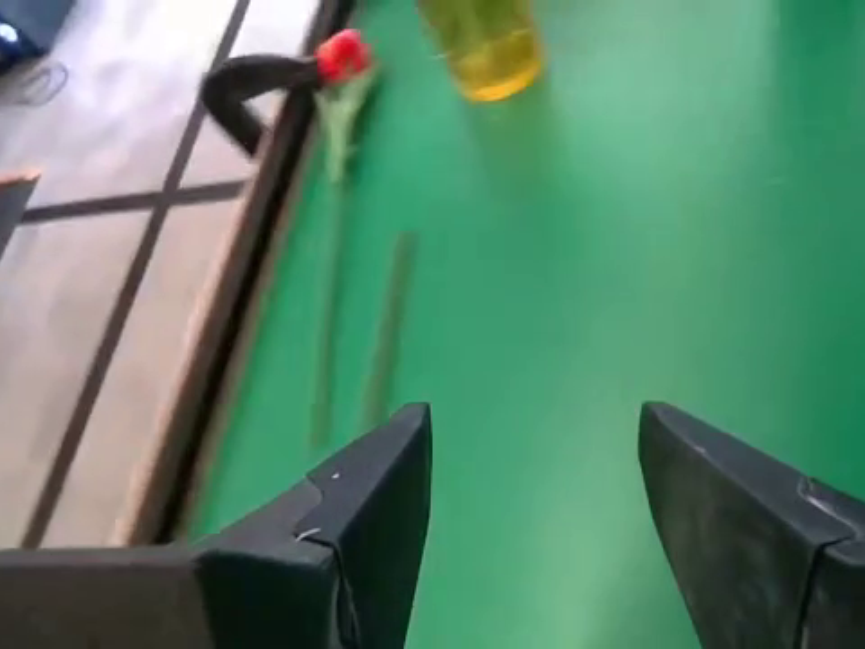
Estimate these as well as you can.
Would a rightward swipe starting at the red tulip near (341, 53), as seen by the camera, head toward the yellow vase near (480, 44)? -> yes
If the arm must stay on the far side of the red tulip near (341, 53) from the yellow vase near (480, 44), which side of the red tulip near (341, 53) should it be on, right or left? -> left
